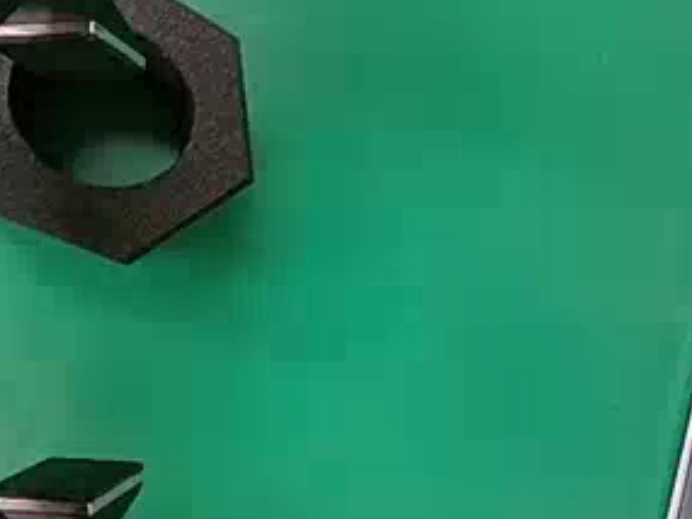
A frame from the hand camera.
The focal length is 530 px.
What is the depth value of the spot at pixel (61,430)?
29.5 cm

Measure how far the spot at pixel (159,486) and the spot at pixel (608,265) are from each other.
31.5 cm

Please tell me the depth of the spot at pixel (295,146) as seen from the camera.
32.6 cm

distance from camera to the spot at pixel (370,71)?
33.6 cm

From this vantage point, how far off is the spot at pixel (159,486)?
29.9 cm

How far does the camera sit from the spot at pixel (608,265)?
34.8 cm

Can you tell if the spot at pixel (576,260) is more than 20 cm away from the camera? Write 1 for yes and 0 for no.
1

